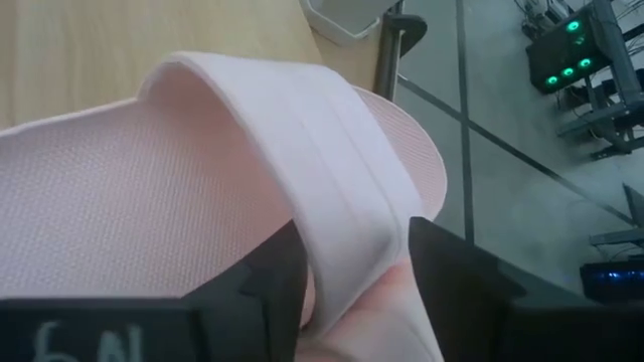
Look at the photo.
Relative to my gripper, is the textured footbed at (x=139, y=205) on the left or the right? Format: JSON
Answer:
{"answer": "left"}
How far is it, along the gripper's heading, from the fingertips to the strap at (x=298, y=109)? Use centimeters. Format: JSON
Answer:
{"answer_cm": 0.8}
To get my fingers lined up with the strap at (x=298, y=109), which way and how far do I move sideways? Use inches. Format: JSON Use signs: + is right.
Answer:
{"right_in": -0.7}
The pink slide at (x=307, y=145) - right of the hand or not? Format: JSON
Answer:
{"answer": false}
